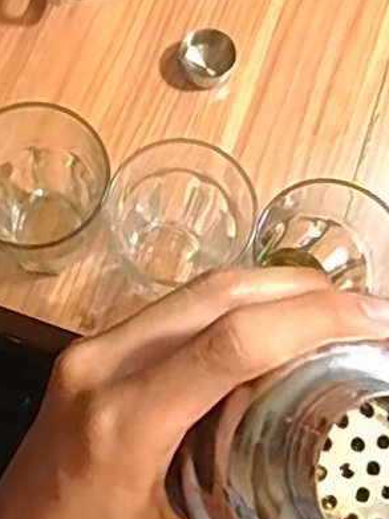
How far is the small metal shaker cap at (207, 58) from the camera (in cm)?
56.8
